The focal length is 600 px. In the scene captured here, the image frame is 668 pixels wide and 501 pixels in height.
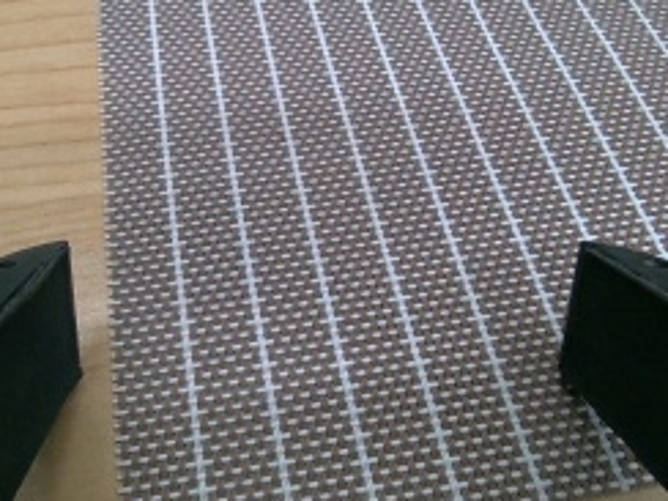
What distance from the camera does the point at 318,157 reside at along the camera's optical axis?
12.1 cm

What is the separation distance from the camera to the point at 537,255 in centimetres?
11.5

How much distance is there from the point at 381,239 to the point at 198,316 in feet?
0.12

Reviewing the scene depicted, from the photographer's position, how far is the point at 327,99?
12.8cm

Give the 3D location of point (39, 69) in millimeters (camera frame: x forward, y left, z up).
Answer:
(126, 66, 41)

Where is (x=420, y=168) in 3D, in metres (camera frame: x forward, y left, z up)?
(0.122, -0.017, 0.017)

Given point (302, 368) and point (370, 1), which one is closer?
point (302, 368)

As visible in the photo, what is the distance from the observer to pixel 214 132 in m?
0.12

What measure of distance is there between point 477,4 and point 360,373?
96mm

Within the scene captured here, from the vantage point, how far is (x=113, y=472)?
0.09 m

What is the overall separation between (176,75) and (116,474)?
0.08m

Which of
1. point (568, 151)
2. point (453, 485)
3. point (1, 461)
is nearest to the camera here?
point (1, 461)

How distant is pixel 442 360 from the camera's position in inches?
4.08

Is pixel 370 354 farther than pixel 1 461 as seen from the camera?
Yes

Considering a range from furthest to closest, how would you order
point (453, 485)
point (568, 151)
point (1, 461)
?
point (568, 151), point (453, 485), point (1, 461)

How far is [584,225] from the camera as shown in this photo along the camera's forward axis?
0.390 ft

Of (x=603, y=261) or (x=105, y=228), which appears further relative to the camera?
(x=105, y=228)

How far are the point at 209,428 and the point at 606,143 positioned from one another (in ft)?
0.32

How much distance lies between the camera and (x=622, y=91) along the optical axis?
0.14 metres

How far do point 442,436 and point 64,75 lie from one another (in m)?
0.11

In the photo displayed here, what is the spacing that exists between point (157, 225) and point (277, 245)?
2.3cm

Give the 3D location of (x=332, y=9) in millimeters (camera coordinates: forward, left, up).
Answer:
(142, 1, 58)

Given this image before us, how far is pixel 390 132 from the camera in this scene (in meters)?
0.12
